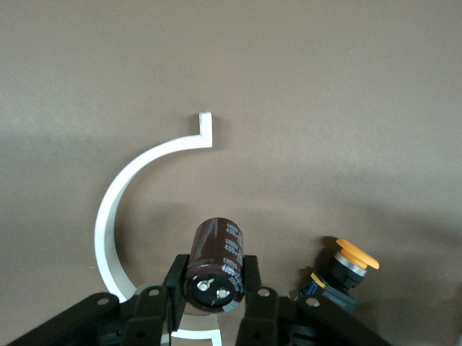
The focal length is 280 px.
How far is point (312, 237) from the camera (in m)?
0.246
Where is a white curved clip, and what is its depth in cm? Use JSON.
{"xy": [118, 282], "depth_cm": 21.0}
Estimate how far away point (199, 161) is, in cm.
22.8
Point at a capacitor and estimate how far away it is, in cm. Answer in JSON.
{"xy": [214, 285], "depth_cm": 12.6}
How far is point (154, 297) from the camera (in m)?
0.115
